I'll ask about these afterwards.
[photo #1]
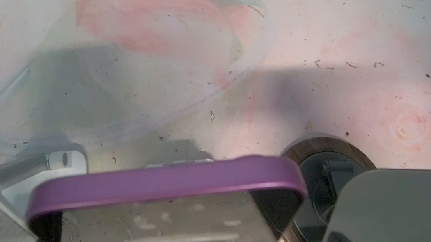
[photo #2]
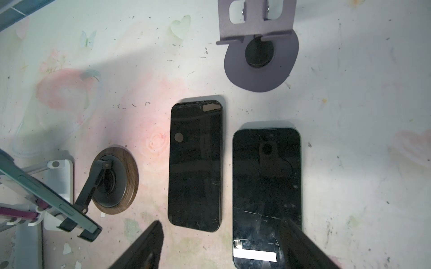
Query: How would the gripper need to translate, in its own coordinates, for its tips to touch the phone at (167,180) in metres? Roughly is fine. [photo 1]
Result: Shift 0.01 m left, 0.04 m up and 0.01 m back.
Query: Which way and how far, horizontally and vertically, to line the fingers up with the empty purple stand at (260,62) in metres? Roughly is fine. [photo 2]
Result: I'd say 0.05 m right and 0.08 m up.
